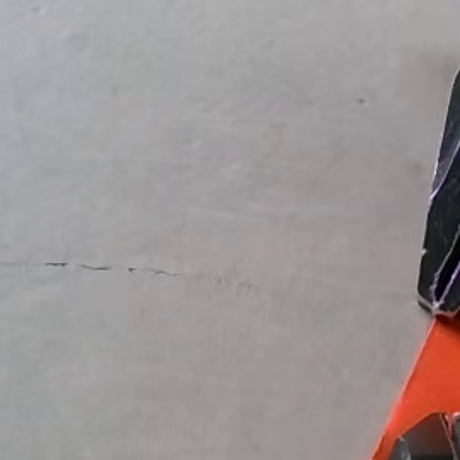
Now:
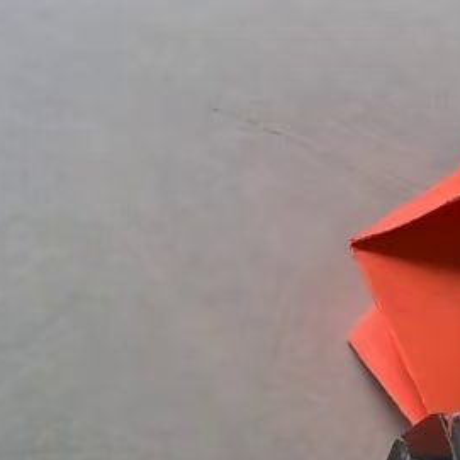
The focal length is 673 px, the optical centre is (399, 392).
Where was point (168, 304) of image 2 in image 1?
out of view
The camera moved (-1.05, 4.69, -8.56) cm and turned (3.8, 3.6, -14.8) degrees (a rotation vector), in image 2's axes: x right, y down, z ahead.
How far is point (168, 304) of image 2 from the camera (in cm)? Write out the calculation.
Same point in image 1: out of view, so can't triangulate
Estimated depth ~ 14.8 cm
